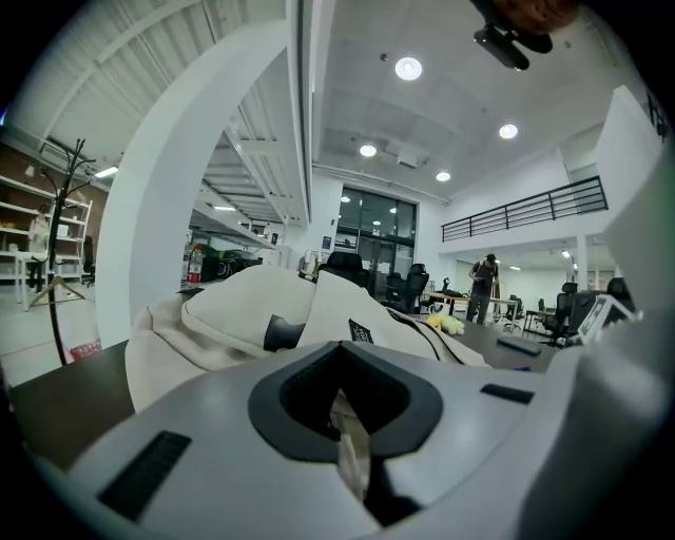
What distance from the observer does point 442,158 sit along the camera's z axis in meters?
4.593

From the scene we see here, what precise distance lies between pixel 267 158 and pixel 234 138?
203.2 cm

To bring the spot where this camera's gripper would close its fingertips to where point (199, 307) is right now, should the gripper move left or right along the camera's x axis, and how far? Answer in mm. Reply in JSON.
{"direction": "left", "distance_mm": 135}

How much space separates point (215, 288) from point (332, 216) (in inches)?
230.39

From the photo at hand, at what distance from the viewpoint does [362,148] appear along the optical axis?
431.9 cm

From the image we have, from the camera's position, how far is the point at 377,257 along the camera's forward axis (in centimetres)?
606.5

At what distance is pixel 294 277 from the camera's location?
0.244 m

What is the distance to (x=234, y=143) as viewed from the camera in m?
0.653

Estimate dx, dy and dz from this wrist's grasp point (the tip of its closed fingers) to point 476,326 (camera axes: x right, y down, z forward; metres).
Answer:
(0.687, 0.261, 0.510)

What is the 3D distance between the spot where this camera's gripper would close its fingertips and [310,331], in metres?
0.036

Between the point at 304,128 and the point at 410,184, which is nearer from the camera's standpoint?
the point at 304,128

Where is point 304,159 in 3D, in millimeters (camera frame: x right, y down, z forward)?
(-551, -1706, 2289)

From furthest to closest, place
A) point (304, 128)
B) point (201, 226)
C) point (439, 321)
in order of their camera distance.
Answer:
1. point (304, 128)
2. point (201, 226)
3. point (439, 321)

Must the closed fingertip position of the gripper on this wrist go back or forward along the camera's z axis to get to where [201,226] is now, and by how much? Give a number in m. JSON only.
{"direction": "forward", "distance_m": 0.920}

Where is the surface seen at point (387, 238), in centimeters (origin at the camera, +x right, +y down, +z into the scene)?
(198.2, -101.6, 615.6)

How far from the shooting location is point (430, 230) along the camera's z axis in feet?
19.802

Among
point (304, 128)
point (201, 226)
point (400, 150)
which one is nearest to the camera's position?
point (201, 226)

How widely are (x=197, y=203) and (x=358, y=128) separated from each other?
19.349 feet

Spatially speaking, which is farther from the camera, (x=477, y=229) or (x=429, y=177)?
(x=429, y=177)

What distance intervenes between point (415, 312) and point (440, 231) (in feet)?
18.000

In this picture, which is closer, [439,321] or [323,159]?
[439,321]

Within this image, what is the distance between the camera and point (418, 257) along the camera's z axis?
591.3 centimetres

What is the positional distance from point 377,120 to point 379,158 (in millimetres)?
1428

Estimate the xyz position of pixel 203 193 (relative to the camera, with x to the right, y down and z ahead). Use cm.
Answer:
(-367.7, -192.8, 333.5)

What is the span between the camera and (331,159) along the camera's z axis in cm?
558.9

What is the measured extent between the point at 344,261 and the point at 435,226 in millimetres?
6275

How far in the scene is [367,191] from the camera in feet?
20.238
